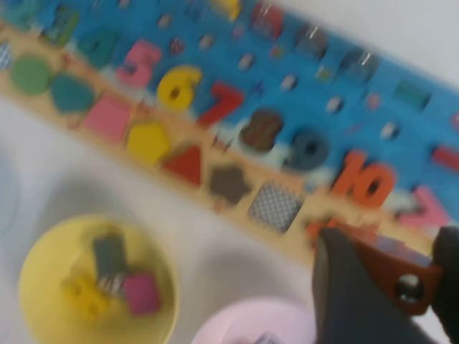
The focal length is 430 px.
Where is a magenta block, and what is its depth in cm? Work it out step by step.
Pixel: (140, 289)
Edge pixels: (138, 274), (145, 313)
Apparent size = sqrt((145 - 138)^2 + (313 - 274)^2) = 40 px
True size ≈ 3.1 cm
Distance from the camera = focal length * true size / apparent size = 430 * 3.1 / 40 = 33.3 cm
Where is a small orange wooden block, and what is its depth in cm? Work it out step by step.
Pixel: (370, 183)
Edge pixels: (343, 170), (391, 191)
Apparent size = sqrt((391 - 343)^2 + (191 - 170)^2) = 52 px
True size ≈ 3.8 cm
Distance from the camera = focal length * true size / apparent size = 430 * 3.8 / 52 = 31.4 cm
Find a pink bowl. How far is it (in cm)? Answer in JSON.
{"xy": [287, 322], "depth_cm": 33.7}
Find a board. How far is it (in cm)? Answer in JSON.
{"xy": [287, 128], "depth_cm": 34.1}
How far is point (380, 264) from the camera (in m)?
0.106
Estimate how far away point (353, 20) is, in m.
0.343
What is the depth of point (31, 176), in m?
0.376
